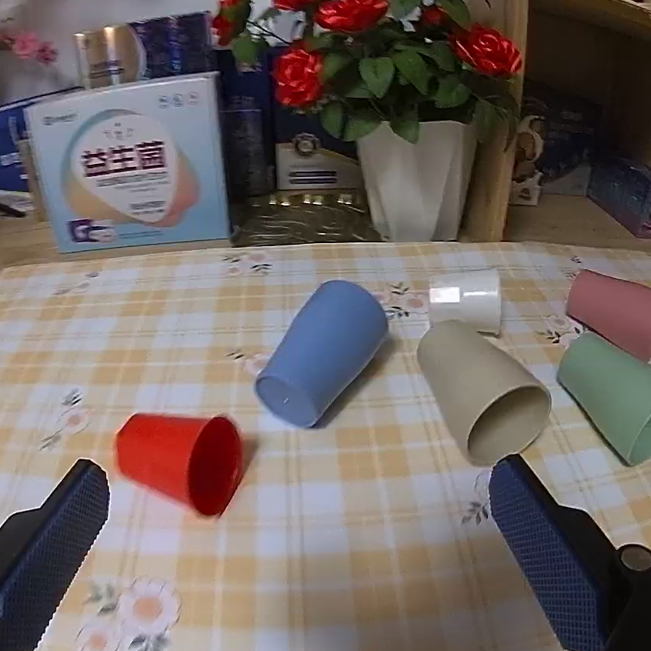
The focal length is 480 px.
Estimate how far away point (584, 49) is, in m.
0.694
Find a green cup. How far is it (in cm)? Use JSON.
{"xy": [626, 398], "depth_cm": 27.7}
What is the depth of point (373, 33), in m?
0.389
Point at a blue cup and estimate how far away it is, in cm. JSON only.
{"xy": [339, 328], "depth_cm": 34.4}
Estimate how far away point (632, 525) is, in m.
0.248
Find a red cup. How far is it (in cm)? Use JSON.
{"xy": [190, 460], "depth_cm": 25.1}
